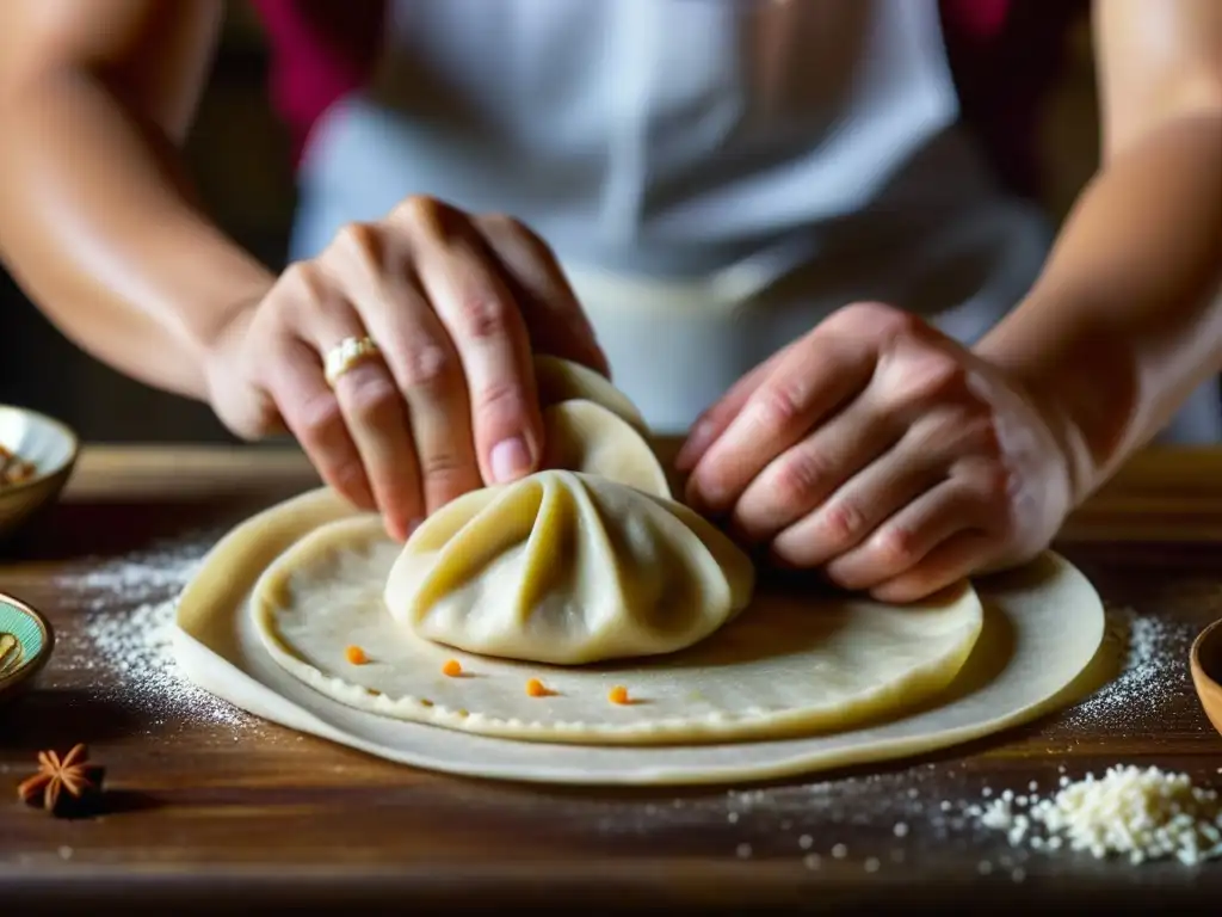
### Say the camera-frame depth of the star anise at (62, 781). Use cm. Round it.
54 cm

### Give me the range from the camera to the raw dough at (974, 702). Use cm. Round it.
60 cm

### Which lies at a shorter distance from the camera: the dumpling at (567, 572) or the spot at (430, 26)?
the dumpling at (567, 572)

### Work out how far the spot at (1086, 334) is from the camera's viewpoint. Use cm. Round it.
70 cm

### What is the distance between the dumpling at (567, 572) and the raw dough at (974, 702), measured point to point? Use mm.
128 mm

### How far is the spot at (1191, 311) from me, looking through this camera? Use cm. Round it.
73 cm

